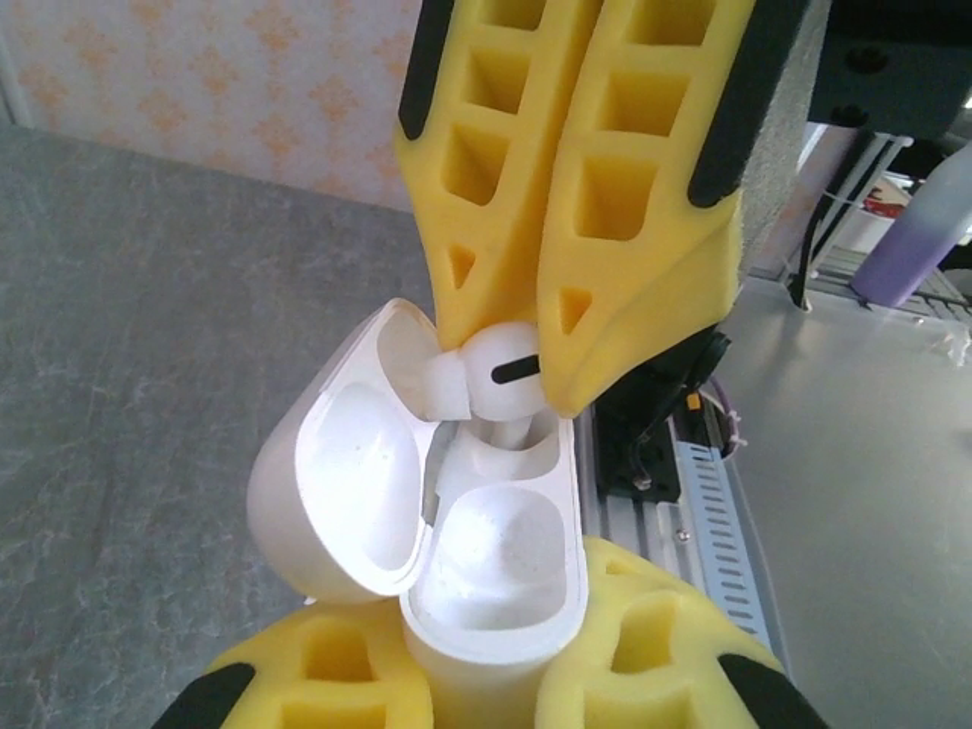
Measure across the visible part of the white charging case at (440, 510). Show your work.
Real size: about 4.0 cm
Opposite edges: (296, 403), (582, 617)
Size in pixels = sqrt((582 - 296)^2 + (617 - 403)^2) = 357 px
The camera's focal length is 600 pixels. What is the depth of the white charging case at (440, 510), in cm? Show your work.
Distance = focal length * real size / size in pixels = 600 * 4.0 / 357 = 6.7 cm
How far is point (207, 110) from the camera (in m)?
0.72
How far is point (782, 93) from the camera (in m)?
0.07
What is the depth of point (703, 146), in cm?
7.2
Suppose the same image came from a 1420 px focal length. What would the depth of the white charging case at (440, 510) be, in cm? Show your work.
Distance = focal length * real size / size in pixels = 1420 * 4.0 / 357 = 15.9 cm
